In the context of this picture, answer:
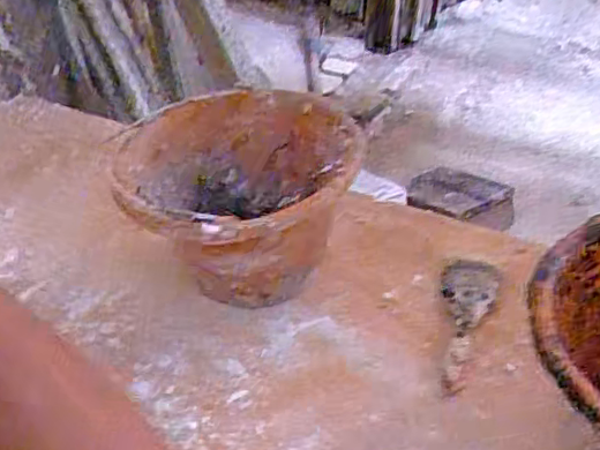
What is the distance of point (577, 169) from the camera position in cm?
202.6

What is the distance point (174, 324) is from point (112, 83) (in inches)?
26.33

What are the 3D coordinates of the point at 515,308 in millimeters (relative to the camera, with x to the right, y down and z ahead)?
(214, 83, 698)

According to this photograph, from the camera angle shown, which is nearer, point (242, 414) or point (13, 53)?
point (242, 414)

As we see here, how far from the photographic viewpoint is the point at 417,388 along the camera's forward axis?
667 millimetres

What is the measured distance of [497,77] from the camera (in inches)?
94.65

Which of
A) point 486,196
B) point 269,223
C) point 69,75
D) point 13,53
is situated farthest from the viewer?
point 486,196

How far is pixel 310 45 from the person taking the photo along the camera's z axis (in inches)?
102.14

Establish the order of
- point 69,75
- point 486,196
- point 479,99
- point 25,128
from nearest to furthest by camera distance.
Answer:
point 25,128 → point 69,75 → point 486,196 → point 479,99

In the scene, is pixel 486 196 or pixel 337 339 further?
pixel 486 196

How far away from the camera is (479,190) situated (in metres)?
1.758

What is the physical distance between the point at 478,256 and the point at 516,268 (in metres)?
0.045

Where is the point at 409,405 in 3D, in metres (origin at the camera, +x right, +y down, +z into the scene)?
(0.102, 0.168, 0.655)

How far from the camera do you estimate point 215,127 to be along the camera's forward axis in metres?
0.812

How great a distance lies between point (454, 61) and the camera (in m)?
2.479

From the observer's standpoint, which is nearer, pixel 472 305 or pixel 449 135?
pixel 472 305

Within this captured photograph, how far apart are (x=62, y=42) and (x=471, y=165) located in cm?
124.6

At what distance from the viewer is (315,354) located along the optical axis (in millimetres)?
704

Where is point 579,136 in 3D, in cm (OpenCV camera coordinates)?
(82.6, -26.1, 207.4)

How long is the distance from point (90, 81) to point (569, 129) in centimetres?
143.2

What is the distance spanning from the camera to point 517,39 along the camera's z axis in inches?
97.37

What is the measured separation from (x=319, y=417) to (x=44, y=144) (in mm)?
639

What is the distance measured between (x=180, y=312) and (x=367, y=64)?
6.444 feet
